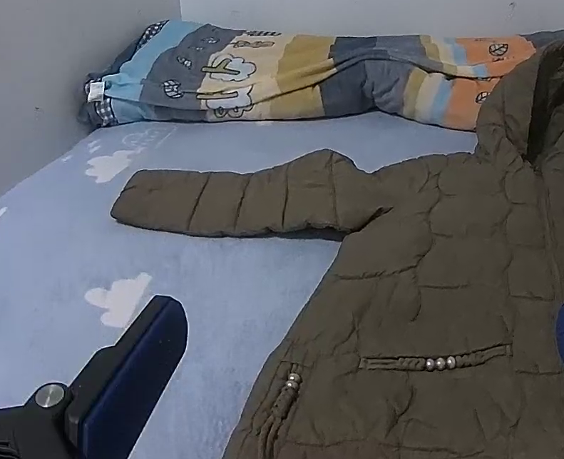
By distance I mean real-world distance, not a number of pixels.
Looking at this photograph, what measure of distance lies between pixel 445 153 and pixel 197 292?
19.79 inches

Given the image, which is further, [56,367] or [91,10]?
[91,10]

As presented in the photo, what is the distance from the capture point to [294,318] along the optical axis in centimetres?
47.5

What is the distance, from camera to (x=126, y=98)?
0.97 m

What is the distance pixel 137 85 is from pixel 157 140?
15.8 cm

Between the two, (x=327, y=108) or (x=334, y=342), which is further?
(x=327, y=108)

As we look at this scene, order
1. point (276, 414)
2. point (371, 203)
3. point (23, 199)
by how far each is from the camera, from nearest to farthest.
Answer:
1. point (276, 414)
2. point (371, 203)
3. point (23, 199)

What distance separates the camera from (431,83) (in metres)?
0.82

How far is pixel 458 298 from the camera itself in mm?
419

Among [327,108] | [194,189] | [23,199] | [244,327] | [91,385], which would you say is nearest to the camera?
[91,385]

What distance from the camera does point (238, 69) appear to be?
97.4 centimetres

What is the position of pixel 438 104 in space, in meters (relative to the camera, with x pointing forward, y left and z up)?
(0.809, -0.310, 0.248)

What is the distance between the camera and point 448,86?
809 mm

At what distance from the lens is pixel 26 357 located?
456mm

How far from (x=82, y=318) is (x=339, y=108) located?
26.08 inches

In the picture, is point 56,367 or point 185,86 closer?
point 56,367

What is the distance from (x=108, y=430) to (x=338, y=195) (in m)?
0.52

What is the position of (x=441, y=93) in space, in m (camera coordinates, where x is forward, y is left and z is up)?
(0.807, -0.317, 0.271)

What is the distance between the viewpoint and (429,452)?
304mm

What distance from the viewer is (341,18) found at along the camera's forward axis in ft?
4.08

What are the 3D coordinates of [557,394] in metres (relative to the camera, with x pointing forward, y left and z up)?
(0.306, -0.227, -0.153)

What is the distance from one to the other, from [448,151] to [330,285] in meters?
0.43

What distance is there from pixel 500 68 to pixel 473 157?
315 millimetres
